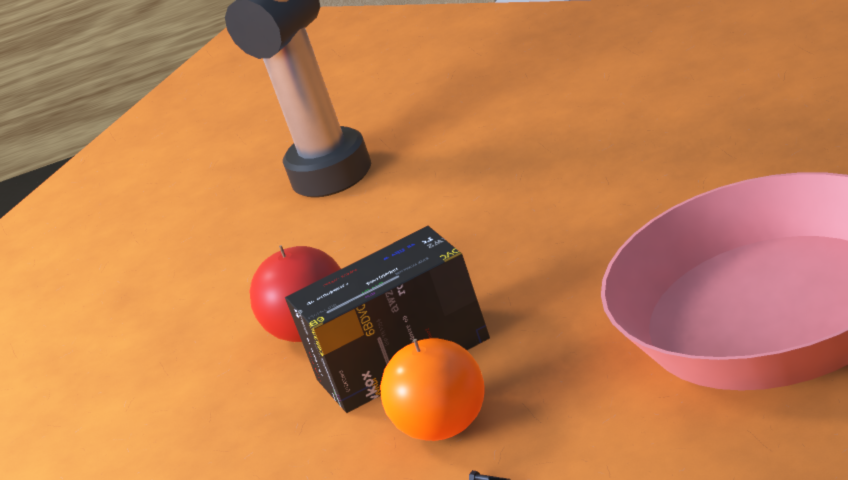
The spot at (x=609, y=185) and the spot at (x=334, y=317): which of them is farther from the lens? Reply in plain English.
Answer:
I think the spot at (x=609, y=185).
Which of these is closer to the viewer: the spot at (x=39, y=370) or the spot at (x=615, y=289)? Reply in plain English.
Answer:
The spot at (x=615, y=289), it seems.
How far do you reckon the spot at (x=544, y=406) is from the box at (x=385, y=313)? Reply in plain English.
Answer:
About 0.14 m apart.
